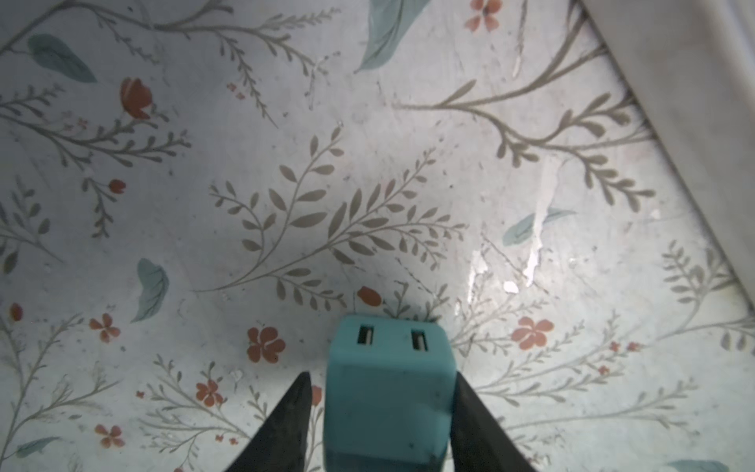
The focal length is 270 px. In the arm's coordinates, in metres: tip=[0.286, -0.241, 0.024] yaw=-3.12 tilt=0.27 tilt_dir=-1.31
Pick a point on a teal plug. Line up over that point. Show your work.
Teal plug: pixel (391, 364)
Where the gripper would land: (375, 389)
Gap right in the picture ≈ 0.005 m
Gap up in the picture ≈ 0.018 m
Picture right, in the arm's axes = (cos(yaw), sin(yaw)) = (cos(-3.12), sin(-3.12)) = (-1.000, -0.022)
Picture up, in the arm's axes = (-sin(yaw), cos(yaw)) = (0.022, -1.000)
Move = gap right × picture right + gap up × picture up = 0.005 × (-1.000, -0.022) + 0.018 × (0.022, -1.000) = (-0.005, -0.018) m
Target = tip + move = (0.286, -0.241) + (-0.005, -0.018) = (0.281, -0.259) m
Length of the move = √((-0.005)² + (-0.018)²) = 0.019 m
Lined up to begin with (within 0.02 m)? 0.019 < 0.02, so yes
